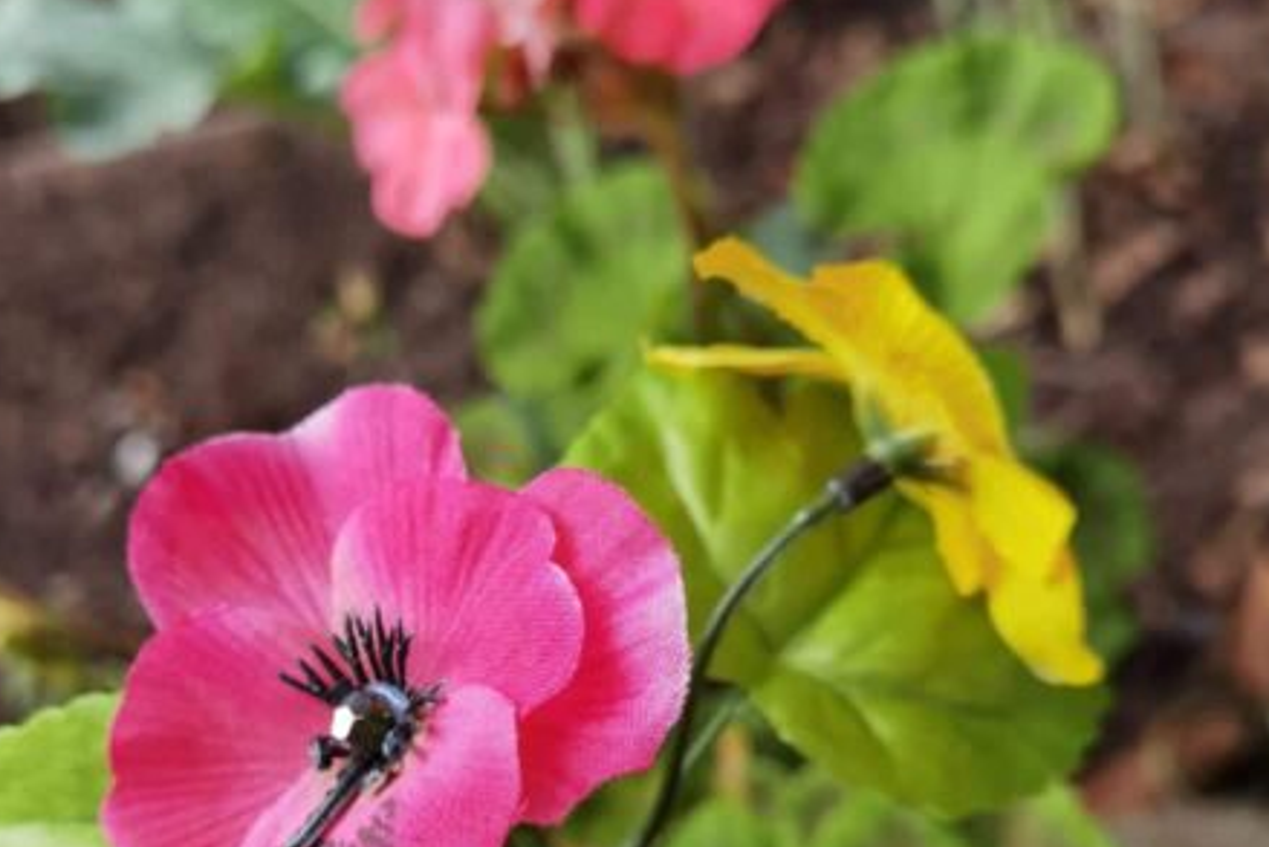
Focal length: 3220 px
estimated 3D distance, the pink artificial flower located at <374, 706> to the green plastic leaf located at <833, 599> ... 8.0 centimeters
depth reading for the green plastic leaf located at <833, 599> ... 39.0 centimeters
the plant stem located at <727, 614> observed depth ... 34.5 centimeters
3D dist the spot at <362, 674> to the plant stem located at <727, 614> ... 4.0 centimeters
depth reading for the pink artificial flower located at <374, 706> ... 33.1 centimeters
